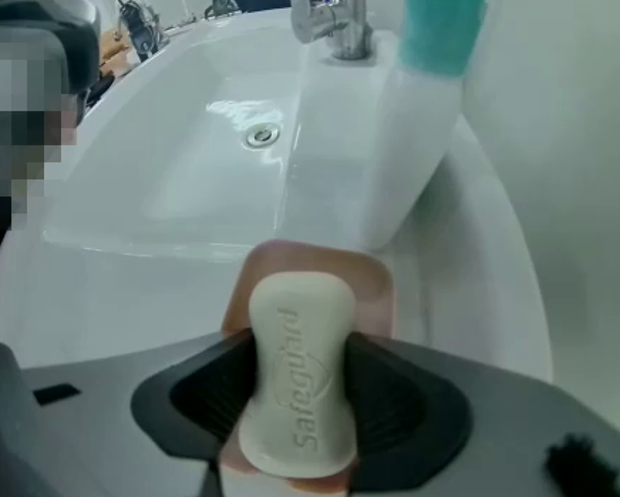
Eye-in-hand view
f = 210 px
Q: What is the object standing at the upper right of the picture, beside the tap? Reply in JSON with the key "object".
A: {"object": "white bottle with a teal top"}
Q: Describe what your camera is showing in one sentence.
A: A gripper's dark fingertips are on either side of a white Safeguard soap bar over a pinkish dish at the edge of a white sink, with a metal tap and a teal-topped white bottle behind it.
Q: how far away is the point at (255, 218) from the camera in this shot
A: 291mm
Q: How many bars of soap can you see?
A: Just one.
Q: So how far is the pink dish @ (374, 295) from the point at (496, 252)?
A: 56mm
